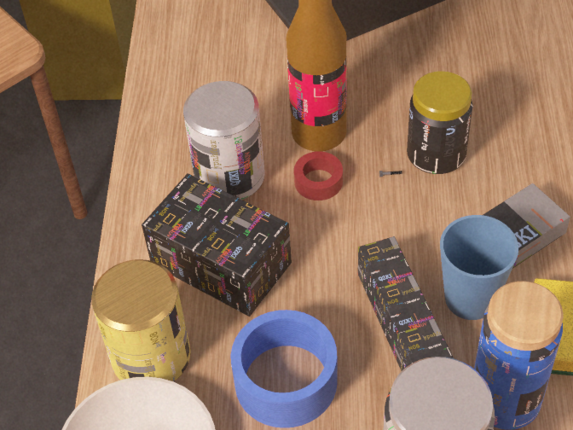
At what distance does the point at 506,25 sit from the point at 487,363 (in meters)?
0.524

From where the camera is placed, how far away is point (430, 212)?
1137 mm

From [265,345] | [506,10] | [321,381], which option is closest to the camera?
[321,381]

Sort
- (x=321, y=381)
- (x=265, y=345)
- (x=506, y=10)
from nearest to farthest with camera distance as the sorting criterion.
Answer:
(x=321, y=381)
(x=265, y=345)
(x=506, y=10)

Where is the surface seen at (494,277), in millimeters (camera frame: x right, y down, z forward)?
(184, 56, 985)

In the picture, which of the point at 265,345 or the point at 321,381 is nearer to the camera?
the point at 321,381

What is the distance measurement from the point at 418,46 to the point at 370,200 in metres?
0.234

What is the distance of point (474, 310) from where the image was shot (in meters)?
1.040

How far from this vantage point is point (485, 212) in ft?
3.721

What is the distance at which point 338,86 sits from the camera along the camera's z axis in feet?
3.703

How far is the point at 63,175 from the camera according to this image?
2214 millimetres

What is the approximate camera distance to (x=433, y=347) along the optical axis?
0.985m

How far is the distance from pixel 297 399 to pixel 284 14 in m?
0.529

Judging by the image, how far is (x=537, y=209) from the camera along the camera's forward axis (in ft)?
3.603

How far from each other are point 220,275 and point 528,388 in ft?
0.989

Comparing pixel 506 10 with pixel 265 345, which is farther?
pixel 506 10

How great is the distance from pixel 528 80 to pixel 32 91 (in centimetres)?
156.7

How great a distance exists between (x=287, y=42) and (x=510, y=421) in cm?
42.1

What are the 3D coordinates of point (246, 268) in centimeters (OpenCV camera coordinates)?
(-3.6, 4.9, 102.3)

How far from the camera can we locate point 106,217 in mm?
1152

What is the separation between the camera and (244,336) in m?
1.001

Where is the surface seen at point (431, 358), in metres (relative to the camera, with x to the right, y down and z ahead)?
(0.112, 0.111, 0.862)

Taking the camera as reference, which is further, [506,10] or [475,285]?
[506,10]
